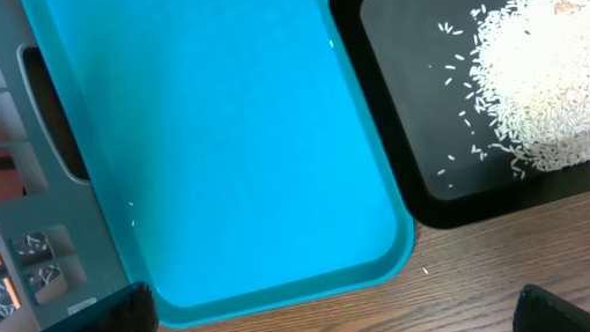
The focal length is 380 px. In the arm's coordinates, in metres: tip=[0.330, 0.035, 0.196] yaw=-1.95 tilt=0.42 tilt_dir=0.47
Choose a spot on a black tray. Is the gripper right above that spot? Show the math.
Black tray: pixel (386, 17)
Going straight down, the gripper lands at: (420, 173)
Offset right in the image ≈ -0.028 m
Offset up in the image ≈ 0.114 m
Image right, in the arm's axes = (cos(yaw), sin(yaw)) = (cos(-1.95), sin(-1.95)) = (-0.370, -0.929)
Image up, in the arm's axes = (-sin(yaw), cos(yaw)) = (0.929, -0.370)
Move = offset right × image right + offset up × image up = -0.028 × (-0.370, -0.929) + 0.114 × (0.929, -0.370) = (0.116, -0.016) m
New position = tip + move = (0.330, 0.035) + (0.116, -0.016) = (0.446, 0.019) m
Length of the move = √(0.116² + (-0.016)²) = 0.117 m
Lined up (within 0.02 m)? 0.117 ≥ 0.02, so no
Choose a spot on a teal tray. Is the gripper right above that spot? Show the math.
Teal tray: pixel (260, 223)
Going straight down, the gripper lands at: (420, 173)
Offset right in the image ≈ -0.139 m
Offset up in the image ≈ -0.056 m
Image right, in the arm's axes = (cos(yaw), sin(yaw)) = (cos(-1.95), sin(-1.95)) = (-0.370, -0.929)
Image up, in the arm's axes = (-sin(yaw), cos(yaw)) = (0.929, -0.370)
Move = offset right × image right + offset up × image up = -0.139 × (-0.370, -0.929) + (-0.056) × (0.929, -0.370) = (-0.001, 0.150) m
New position = tip + move = (0.330, 0.035) + (-0.001, 0.150) = (0.329, 0.185) m
Length of the move = √((-0.001)² + 0.150²) = 0.150 m
Lined up (within 0.02 m)? 0.150 ≥ 0.02, so no
